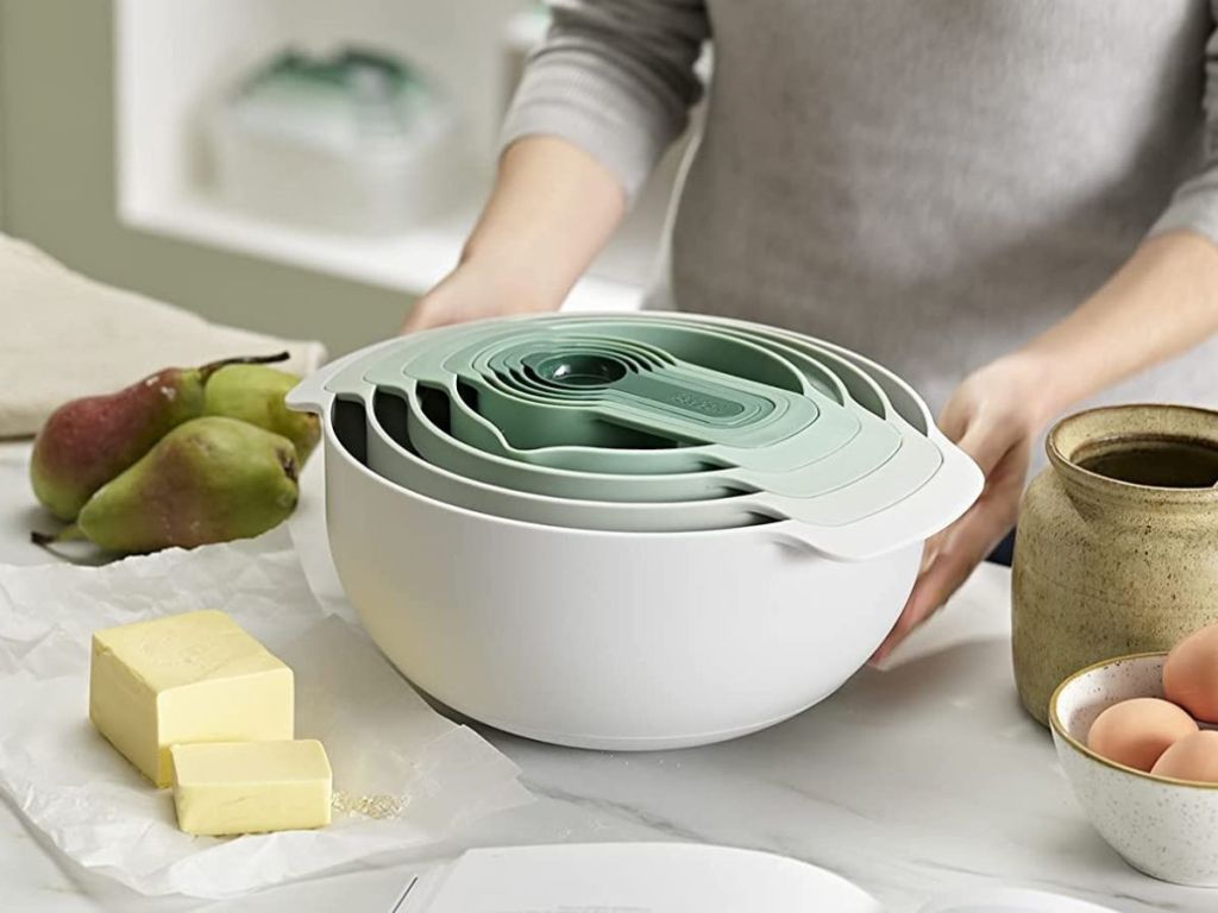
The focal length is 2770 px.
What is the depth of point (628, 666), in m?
1.125
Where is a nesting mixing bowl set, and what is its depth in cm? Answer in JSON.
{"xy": [629, 518], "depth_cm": 111.3}
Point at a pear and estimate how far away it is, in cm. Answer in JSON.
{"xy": [193, 490], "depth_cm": 134.5}
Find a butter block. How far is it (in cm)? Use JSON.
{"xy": [184, 688], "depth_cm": 113.1}
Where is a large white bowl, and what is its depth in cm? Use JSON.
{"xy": [615, 605], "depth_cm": 110.7}
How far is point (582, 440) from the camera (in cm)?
117.1
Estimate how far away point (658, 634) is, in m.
1.113
